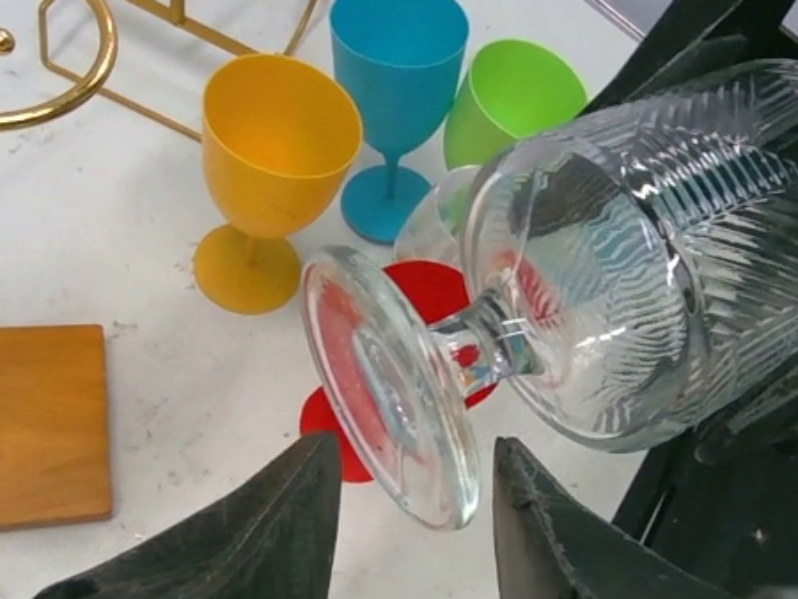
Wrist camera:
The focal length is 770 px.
Question: Does a 100 millimeters opening suffice to grasp the yellow goblet across its width? Reply YES or NO.
Answer: YES

Question: Can you tell how far the yellow goblet is from the camera?
Answer: The yellow goblet sits about 443 millimeters away.

